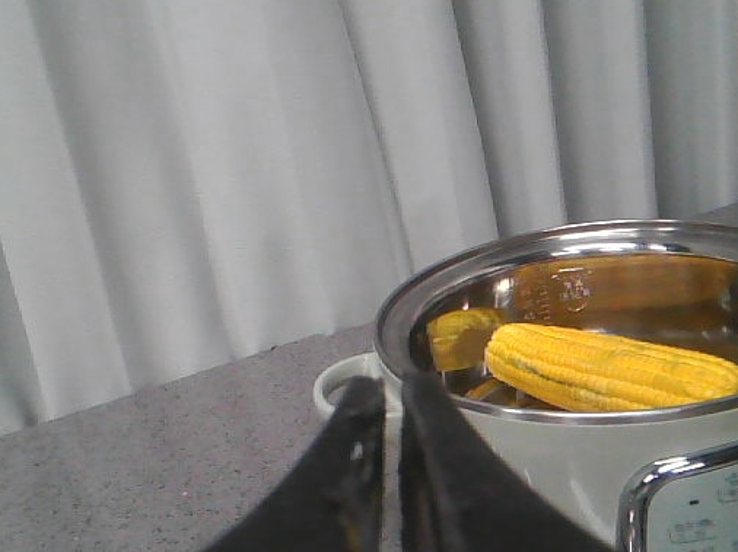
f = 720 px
which is nearer, the spot at x=255, y=9 or the spot at x=735, y=359
(A) the spot at x=735, y=359
(B) the spot at x=255, y=9
(A)
What depth would a depth sensor at the camera report for the spot at x=45, y=16?
(A) 386 cm
(B) 111 cm
(C) 59 cm
(D) 207 cm
(C)
Pick the nearer of the spot at x=250, y=379 and the spot at x=429, y=498.
(A) the spot at x=250, y=379
(B) the spot at x=429, y=498
(B)
Could you check which is nearer to the camera, the spot at x=258, y=450 or the spot at x=282, y=107?
(A) the spot at x=282, y=107
(B) the spot at x=258, y=450
(B)
distance the spot at x=45, y=16 and the spot at x=258, y=450
(A) 39 cm
(B) 68 cm
(C) 118 cm
(A)
Now find how far the spot at x=282, y=107 is from the spot at x=735, y=359.
(A) 42 cm
(B) 73 cm
(C) 24 cm
(D) 14 cm
(A)
